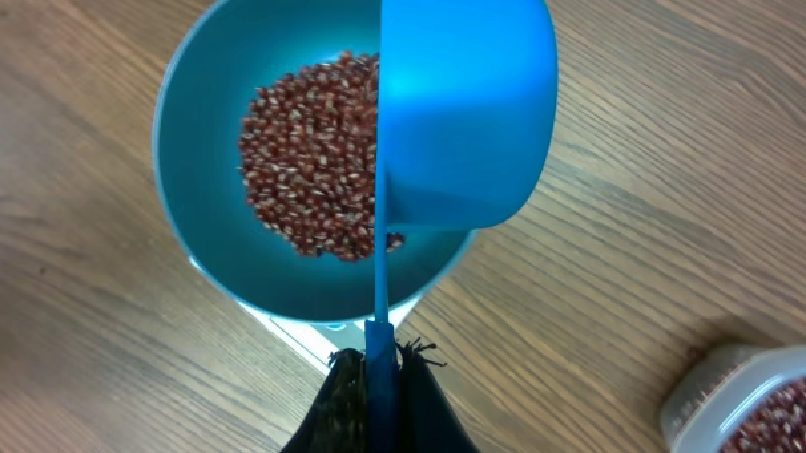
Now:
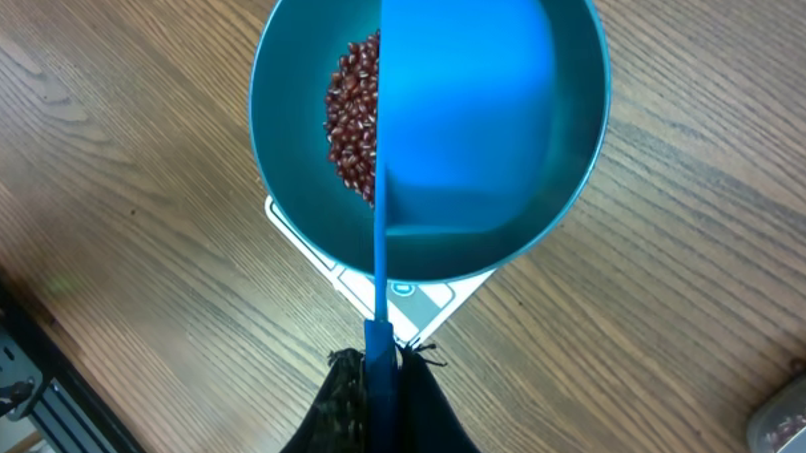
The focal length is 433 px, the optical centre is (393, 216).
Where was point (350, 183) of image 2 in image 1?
[270, 226]
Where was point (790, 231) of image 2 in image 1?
[675, 234]
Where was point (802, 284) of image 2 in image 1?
[689, 280]
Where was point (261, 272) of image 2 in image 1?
[189, 321]
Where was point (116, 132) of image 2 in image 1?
[16, 186]
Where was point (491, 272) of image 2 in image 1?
[419, 298]
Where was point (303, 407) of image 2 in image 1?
out of view
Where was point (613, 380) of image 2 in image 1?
[542, 388]
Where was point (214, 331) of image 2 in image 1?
[143, 387]
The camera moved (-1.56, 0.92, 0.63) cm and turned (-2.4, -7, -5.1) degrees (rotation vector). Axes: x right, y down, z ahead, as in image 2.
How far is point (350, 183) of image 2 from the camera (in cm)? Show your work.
In image 1: (270, 226)
Lens distortion: small
Corrected for the turn = (270, 226) rotated by (2.4, 7, 5.1) degrees = (326, 199)
Shift in x = 326 - 350 = -24 px
Pixels from centre = 326 - 393 = -67 px
Depth = (focal length * move right - pixels from centre * move ahead) / shift = (433 * (-1.56) - (-67) * 0.63) / (-24) = (-675.48 - (-42.21)) / (-24) = -633.27 / (-24) = 26.4 cm
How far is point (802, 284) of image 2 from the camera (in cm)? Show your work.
In image 1: (689, 280)
Lens distortion: small
Corrected for the turn = (689, 280) rotated by (2.4, 7, 5.1) degrees = (765, 298)
Shift in x = 765 - 802 = -37 px
Pixels from centre = 765 - 393 = 372 px
Depth = (focal length * move right - pixels from centre * move ahead) / shift = (433 * (-1.56) - 372 * 0.63) / (-37) = (-675.48 - 234.36) / (-37) = -909.84 / (-37) = 24.6 cm
